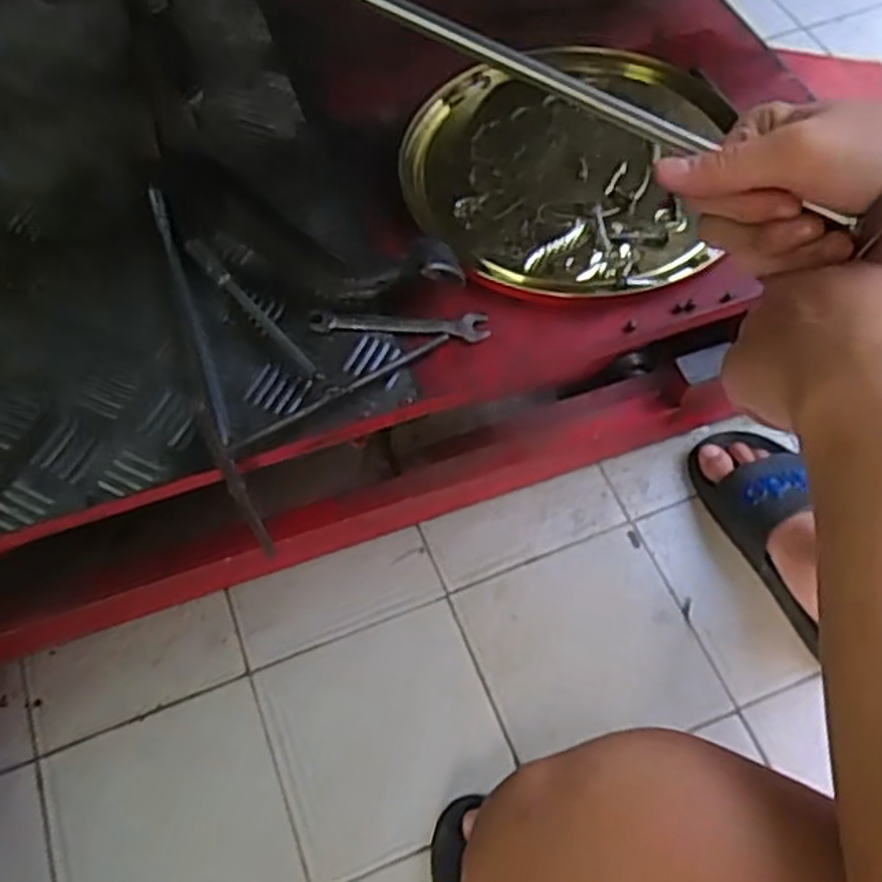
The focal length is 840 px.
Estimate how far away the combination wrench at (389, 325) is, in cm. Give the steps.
Edge pixels: (310, 327), (489, 329)
Physical size across the view ≈ 12.2 cm
Apparent size = √((489 - 310)² + (329 - 327)²) = 179 px
Depth = focal length · physical size / apparent size = 840 · 12.2 / 179 = 57.3 cm
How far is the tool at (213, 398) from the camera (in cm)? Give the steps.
Edge pixels: (148, 187), (266, 553)
Physical size across the view ≈ 25.6 cm
Apparent size = √((266 - 148)² + (553 - 187)²) = 385 px
Depth = focal length · physical size / apparent size = 840 · 25.6 / 385 = 55.9 cm
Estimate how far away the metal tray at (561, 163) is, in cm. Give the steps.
Edge pixels: (406, 127), (729, 127)
Physical size across the view ≈ 24.5 cm
Apparent size = 729 - 406 = 323 px
Depth = focal length · physical size / apparent size = 840 · 24.5 / 323 = 63.7 cm
